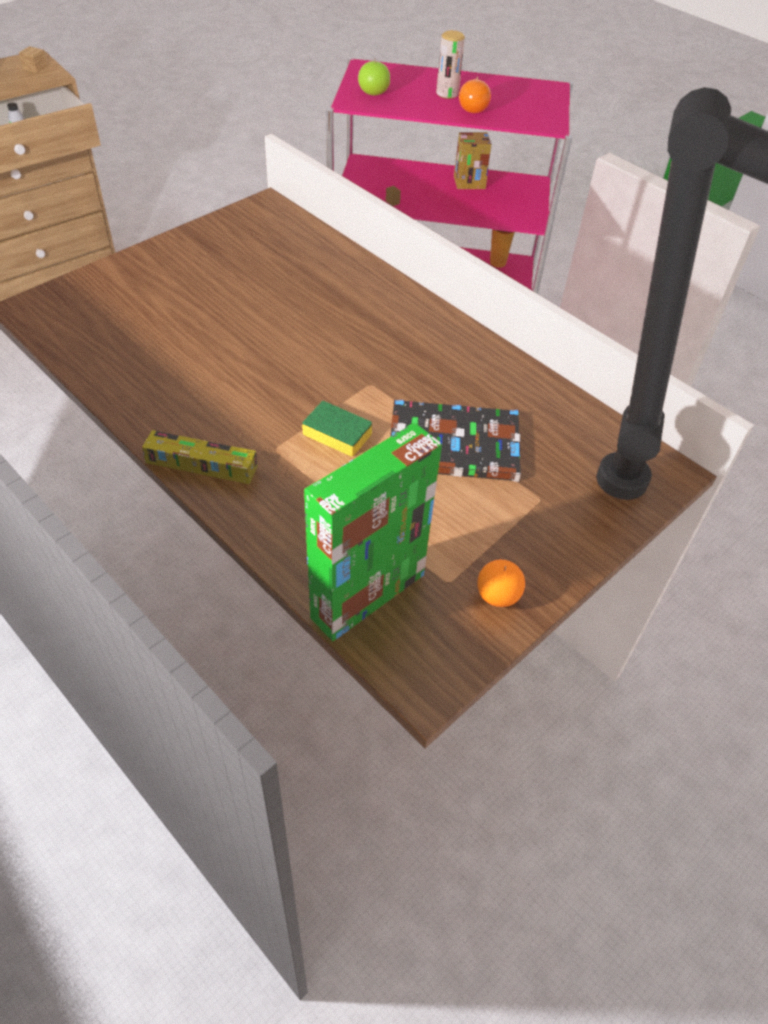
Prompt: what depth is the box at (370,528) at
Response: Approximately 114 centimeters.

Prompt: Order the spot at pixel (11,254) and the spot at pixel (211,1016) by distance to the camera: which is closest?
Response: The spot at pixel (211,1016).

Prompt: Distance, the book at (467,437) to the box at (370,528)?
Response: Approximately 47 centimeters.

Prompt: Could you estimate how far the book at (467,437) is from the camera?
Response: Approximately 155 centimeters.

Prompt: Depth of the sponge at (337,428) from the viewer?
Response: Approximately 153 centimeters.

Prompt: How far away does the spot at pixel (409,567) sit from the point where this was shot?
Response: Approximately 131 centimeters.

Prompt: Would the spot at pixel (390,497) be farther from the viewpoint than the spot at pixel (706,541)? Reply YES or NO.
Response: NO.

